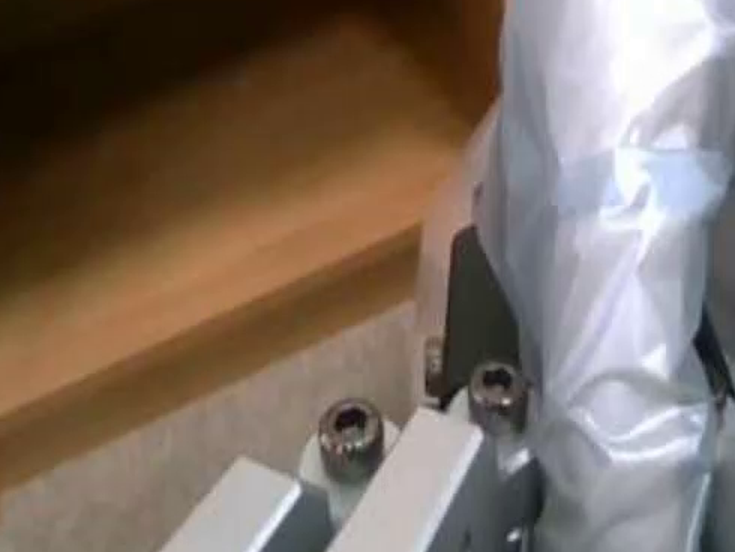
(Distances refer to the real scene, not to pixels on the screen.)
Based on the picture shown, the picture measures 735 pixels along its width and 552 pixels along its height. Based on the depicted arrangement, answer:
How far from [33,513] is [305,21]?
0.323 meters

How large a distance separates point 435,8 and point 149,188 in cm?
23.4

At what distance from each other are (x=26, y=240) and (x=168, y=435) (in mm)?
143

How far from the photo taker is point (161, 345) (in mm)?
485

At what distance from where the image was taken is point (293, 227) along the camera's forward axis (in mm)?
505

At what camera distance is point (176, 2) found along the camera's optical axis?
655 millimetres

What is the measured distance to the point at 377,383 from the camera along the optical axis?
512 millimetres

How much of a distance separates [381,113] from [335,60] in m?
0.061

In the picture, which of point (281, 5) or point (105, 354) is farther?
point (281, 5)

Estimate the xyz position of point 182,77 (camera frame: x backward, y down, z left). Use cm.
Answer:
(-60.5, -11.9, 14.3)

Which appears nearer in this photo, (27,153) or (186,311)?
(186,311)

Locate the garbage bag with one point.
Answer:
[629,149]

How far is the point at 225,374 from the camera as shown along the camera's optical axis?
0.530 m

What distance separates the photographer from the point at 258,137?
0.553 meters

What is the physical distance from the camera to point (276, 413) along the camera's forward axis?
1.702 ft

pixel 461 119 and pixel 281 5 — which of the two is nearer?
pixel 461 119

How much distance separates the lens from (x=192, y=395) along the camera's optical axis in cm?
53.4

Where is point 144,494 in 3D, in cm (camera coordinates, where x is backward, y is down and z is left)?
(-51.6, 10.3, 14.0)
